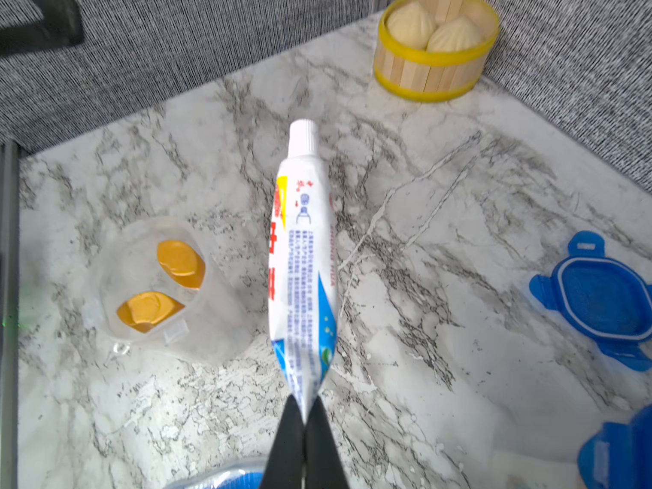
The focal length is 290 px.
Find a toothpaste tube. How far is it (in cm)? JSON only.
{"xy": [302, 240], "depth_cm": 10.2}
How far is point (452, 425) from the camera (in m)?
0.249
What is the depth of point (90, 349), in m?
0.307
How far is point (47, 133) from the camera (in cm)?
49.1
